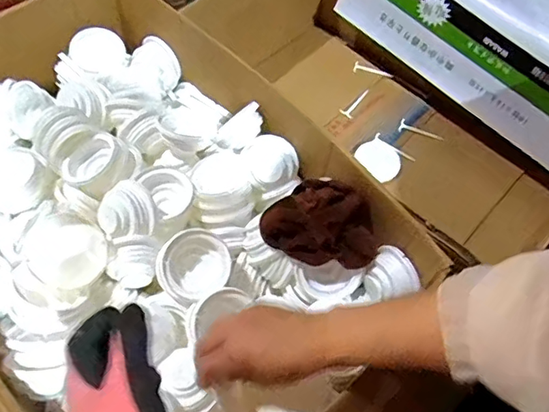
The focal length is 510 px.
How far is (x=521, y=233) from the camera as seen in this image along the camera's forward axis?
1.017 meters

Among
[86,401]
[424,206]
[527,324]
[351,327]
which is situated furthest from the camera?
[424,206]

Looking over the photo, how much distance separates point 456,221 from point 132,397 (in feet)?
2.797

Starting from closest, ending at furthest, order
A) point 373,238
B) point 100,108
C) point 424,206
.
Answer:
point 373,238, point 100,108, point 424,206

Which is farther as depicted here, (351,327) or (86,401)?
(351,327)

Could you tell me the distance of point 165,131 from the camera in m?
0.681

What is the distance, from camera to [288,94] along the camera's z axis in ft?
4.052

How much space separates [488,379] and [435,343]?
0.143ft

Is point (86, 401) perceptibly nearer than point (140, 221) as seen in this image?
Yes

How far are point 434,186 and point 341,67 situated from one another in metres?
0.359

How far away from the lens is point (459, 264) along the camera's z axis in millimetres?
664

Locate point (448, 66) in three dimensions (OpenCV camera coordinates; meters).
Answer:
(0.344, -0.276, 1.020)

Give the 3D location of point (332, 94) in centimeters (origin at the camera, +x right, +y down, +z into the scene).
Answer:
(13.8, -26.3, 121.9)

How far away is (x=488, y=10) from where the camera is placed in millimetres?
953

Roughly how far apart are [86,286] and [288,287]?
0.806 feet

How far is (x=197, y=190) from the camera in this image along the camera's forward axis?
676 mm

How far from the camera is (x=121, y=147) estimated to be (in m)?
0.683

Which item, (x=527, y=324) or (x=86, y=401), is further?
(x=527, y=324)

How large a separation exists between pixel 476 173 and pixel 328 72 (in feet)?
1.333

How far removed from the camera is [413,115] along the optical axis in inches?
45.48

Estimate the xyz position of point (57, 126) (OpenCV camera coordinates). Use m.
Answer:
(-0.297, -0.109, 0.702)

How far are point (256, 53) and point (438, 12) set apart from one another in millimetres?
413

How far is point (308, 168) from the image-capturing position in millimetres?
735
